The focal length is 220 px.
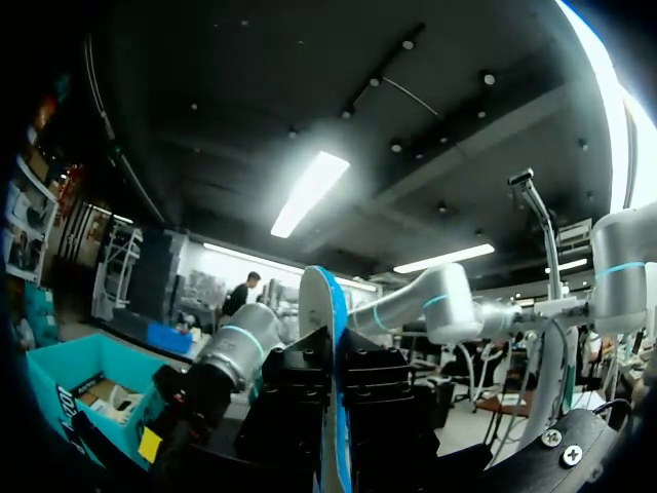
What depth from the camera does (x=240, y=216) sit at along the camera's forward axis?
3.762m

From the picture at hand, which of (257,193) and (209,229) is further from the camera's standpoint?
(209,229)

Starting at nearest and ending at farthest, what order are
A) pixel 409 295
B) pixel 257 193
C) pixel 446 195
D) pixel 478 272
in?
pixel 409 295 < pixel 446 195 < pixel 257 193 < pixel 478 272

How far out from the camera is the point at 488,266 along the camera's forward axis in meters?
4.323

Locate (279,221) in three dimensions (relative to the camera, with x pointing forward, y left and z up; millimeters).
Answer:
(2862, 747, 426)

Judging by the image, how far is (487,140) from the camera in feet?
4.399

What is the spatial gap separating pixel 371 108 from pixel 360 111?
101 millimetres

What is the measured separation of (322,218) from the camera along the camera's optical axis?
3.507 metres

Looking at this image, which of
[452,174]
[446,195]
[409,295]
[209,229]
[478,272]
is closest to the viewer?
[409,295]

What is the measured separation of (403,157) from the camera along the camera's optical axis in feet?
6.904

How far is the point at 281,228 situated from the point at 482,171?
277.6 cm

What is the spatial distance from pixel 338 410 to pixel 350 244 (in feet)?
13.630

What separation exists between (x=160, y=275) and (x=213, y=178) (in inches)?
76.74

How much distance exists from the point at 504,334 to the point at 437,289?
1.177ft

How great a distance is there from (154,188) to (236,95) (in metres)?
2.779

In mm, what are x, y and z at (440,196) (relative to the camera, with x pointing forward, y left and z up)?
(2522, -1376, 729)

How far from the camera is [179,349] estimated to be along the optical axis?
1.030 metres

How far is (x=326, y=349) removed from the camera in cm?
9.1

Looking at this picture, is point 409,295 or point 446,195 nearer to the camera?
point 409,295

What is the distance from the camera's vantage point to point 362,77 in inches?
52.20

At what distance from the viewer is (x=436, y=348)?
1837mm

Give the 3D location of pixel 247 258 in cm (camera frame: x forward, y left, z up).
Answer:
(452.6, 191.6, -12.1)

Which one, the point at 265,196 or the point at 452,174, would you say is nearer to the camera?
the point at 452,174
